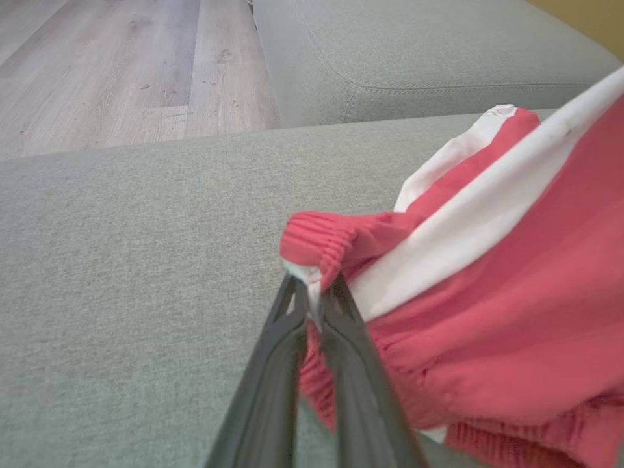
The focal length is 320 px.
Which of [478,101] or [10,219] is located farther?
[478,101]

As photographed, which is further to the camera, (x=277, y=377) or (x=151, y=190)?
(x=151, y=190)

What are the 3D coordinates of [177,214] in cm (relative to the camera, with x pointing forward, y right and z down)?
(19.2, -8.1, -1.2)

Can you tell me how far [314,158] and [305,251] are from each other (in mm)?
159

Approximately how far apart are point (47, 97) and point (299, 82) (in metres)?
0.974

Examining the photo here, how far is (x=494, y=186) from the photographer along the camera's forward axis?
0.120 metres

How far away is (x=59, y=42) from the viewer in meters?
1.298

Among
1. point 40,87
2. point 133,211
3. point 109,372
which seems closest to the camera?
point 109,372

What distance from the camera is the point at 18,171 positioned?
0.782 feet

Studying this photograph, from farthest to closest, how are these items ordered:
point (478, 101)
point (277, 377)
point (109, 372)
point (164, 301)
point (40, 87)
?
point (40, 87) > point (478, 101) > point (164, 301) > point (109, 372) > point (277, 377)

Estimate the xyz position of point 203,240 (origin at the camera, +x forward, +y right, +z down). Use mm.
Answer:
(177, -60, 3)

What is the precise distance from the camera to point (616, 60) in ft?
1.690

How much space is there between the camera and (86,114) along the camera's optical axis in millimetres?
949

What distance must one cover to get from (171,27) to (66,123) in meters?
0.803

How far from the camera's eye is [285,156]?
0.240 metres

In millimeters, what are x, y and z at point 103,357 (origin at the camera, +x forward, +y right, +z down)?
(131, -89, 53)

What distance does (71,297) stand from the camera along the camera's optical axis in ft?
0.497

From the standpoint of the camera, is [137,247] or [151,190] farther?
[151,190]

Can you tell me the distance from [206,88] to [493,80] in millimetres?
918

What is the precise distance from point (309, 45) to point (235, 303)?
1.628 ft

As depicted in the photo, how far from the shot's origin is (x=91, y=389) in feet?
0.404

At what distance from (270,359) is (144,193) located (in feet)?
0.592

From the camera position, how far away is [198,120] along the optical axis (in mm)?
945
